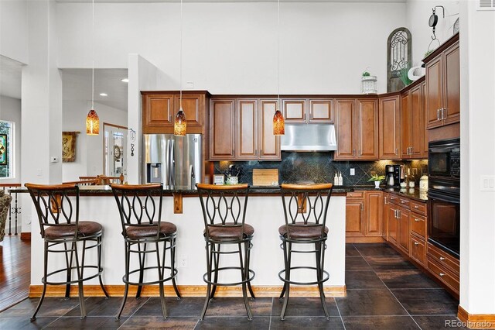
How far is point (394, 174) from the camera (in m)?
5.289
